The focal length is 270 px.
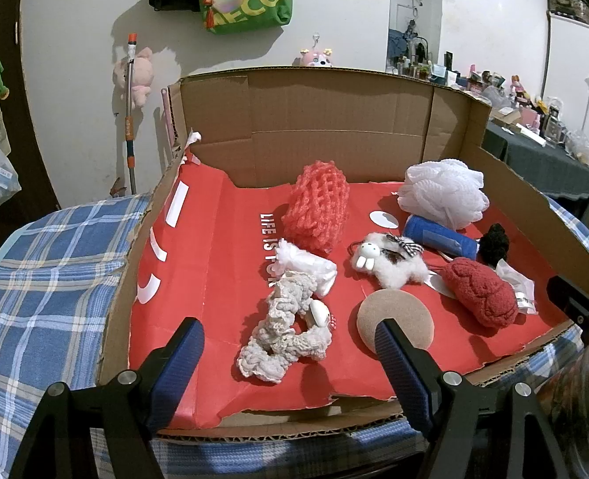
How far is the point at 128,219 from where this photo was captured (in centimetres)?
26.2

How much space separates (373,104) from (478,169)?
16.0cm

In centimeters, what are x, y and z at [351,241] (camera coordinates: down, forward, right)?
(0.1, 23.4, 5.0)

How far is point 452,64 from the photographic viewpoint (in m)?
0.977

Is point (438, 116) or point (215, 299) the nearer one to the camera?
point (215, 299)

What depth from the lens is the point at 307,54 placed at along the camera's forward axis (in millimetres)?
887

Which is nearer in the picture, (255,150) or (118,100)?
(255,150)

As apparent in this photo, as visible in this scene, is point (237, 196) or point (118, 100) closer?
point (237, 196)

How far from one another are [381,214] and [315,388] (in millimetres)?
191

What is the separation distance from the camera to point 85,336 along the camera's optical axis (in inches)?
5.83

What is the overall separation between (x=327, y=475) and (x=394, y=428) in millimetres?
45

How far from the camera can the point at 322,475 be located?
0.317 feet

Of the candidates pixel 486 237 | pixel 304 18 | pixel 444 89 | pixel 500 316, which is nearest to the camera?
pixel 500 316

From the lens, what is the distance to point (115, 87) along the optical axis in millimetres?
832

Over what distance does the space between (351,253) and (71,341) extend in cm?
23.8

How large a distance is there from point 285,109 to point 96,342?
26.7 cm

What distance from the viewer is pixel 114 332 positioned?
0.306 ft

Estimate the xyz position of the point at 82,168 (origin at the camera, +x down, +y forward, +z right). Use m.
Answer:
(-0.363, 1.011, -1.042)

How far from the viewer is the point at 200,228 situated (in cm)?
20.9

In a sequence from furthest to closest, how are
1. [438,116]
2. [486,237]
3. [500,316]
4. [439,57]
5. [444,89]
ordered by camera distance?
[439,57], [438,116], [444,89], [486,237], [500,316]

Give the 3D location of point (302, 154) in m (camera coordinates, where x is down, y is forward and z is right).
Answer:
(-0.093, 0.291, 0.009)

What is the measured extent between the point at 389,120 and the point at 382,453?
1.008 ft

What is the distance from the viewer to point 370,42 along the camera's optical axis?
91.8 cm
